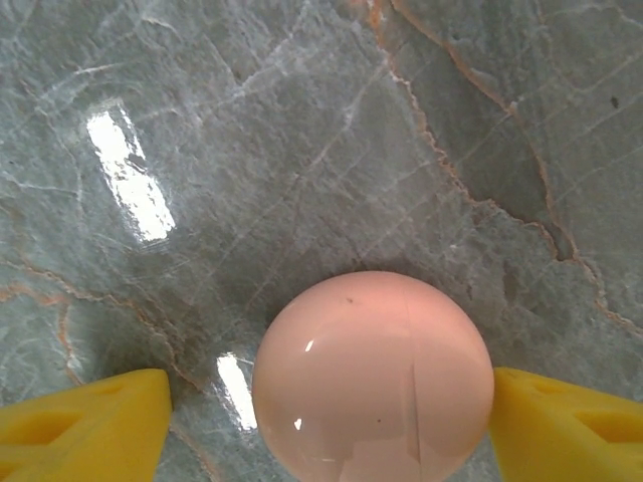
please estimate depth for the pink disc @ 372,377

around 7.3 cm

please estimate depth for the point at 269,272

around 8.7 cm

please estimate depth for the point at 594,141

around 8.2 cm

